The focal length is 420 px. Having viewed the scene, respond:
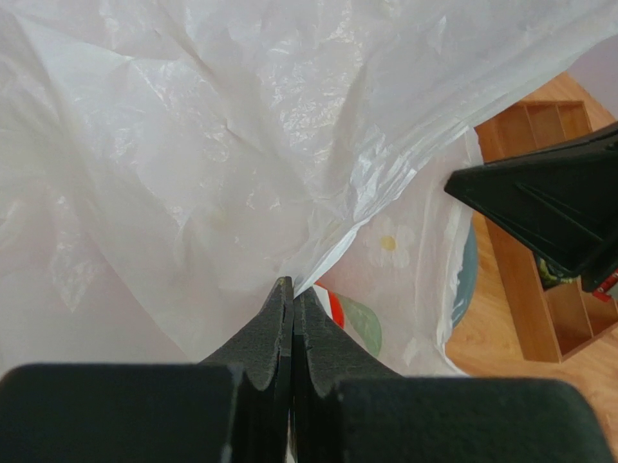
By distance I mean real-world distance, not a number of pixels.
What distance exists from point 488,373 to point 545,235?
1.194 feet

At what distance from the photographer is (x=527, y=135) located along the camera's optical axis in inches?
23.71

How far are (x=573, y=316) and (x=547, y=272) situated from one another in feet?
0.321

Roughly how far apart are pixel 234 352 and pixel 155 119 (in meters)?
0.146

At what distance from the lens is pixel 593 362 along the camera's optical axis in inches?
25.42

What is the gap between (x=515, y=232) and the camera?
0.741 feet

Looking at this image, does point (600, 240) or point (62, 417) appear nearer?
point (62, 417)

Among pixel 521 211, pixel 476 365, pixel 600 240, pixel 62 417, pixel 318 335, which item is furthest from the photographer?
pixel 476 365

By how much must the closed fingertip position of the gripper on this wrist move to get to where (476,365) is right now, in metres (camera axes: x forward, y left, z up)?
(0.366, -0.210, -0.144)

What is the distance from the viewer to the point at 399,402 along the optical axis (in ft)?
0.106

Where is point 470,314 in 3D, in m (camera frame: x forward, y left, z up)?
(0.526, -0.201, -0.104)

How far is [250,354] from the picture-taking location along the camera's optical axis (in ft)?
0.271

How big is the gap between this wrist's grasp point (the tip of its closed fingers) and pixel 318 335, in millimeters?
55

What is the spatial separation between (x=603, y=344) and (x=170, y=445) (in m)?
0.815

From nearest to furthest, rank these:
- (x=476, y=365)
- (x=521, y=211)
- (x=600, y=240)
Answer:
(x=600, y=240), (x=521, y=211), (x=476, y=365)

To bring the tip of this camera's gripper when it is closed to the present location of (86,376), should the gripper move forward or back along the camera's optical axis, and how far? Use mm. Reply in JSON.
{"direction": "back", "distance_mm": 116}

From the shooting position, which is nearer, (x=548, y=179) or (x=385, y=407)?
(x=385, y=407)

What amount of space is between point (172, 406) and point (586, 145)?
231 millimetres

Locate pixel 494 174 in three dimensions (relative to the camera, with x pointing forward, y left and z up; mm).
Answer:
(222, -97, 30)

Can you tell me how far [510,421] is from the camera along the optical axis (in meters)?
0.032

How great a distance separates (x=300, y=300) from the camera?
12.1 cm

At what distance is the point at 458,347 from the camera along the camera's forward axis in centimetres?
50.6

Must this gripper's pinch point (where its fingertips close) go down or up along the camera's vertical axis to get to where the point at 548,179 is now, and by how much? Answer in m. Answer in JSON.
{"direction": "up", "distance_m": 0.046}

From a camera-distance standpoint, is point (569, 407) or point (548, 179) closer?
point (569, 407)

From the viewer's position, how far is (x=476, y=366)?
0.515 metres

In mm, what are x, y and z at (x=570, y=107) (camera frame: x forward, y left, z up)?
(680, -420, 199)
